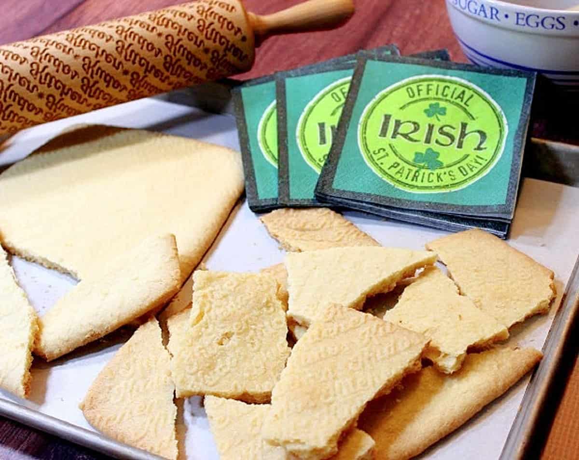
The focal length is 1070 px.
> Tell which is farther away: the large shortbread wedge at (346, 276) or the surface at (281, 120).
The surface at (281, 120).
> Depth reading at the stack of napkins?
Roughly 30.2 in.
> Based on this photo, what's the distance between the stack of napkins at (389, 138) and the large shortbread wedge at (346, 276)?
Roughly 5.2 in.
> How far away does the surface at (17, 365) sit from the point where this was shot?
Roughly 26.0 in.
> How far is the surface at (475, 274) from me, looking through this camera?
Roughly 27.0 in.
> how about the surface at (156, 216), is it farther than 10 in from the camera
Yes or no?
Yes.
